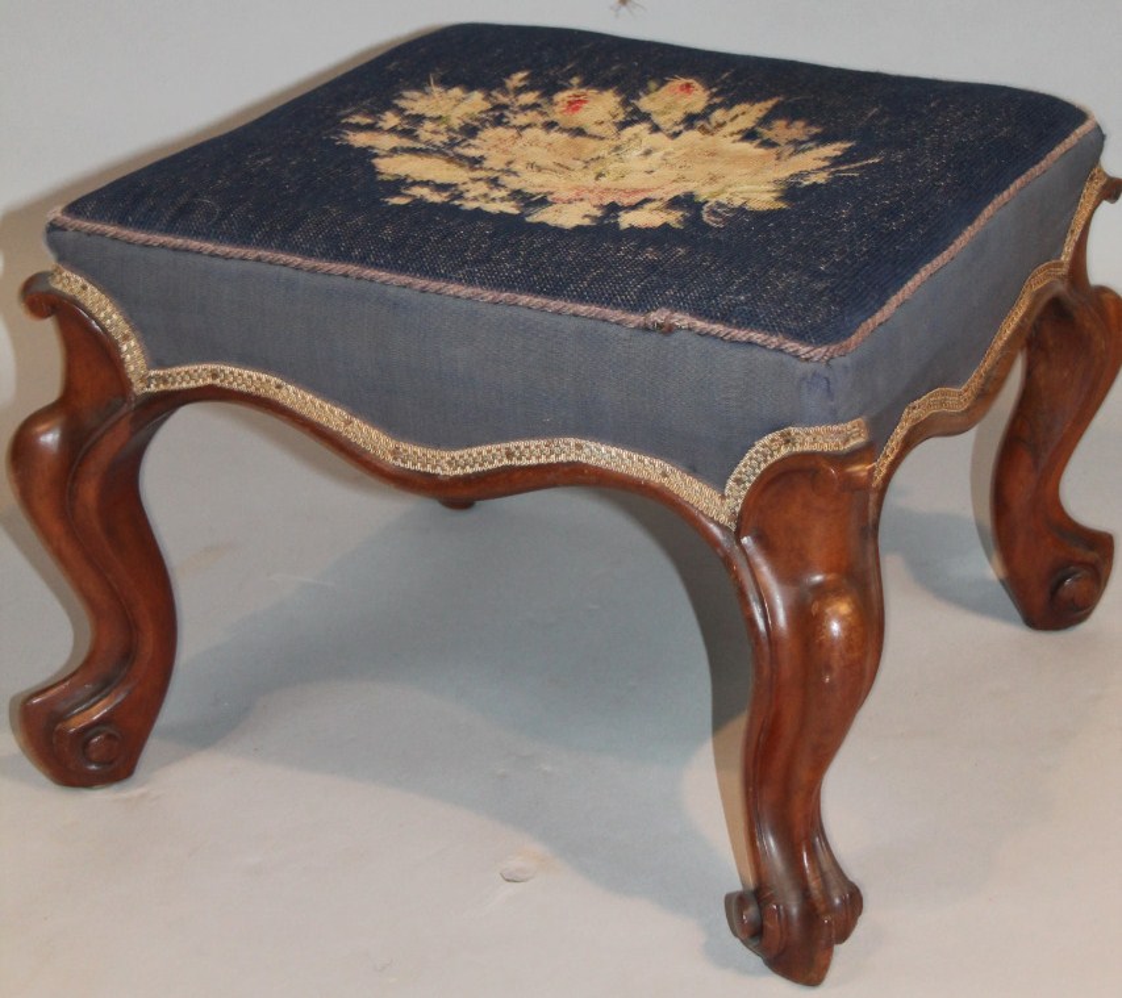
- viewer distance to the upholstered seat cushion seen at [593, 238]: 1674 millimeters
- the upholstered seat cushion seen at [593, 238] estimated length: 550 millimeters
